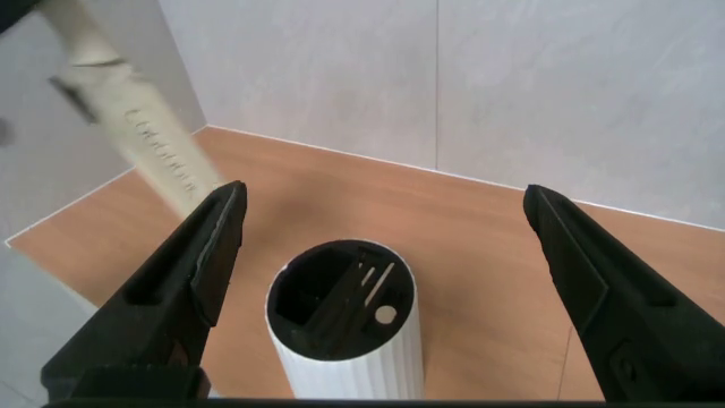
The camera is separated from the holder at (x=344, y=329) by 34.1 centimetres.
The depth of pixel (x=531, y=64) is 61.5 centimetres.
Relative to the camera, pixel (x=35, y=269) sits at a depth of 87.2 centimetres.
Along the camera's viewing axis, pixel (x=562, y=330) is 52.7 centimetres out.
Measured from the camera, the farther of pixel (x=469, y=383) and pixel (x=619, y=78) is pixel (x=619, y=78).
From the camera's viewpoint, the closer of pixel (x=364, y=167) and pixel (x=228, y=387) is pixel (x=228, y=387).
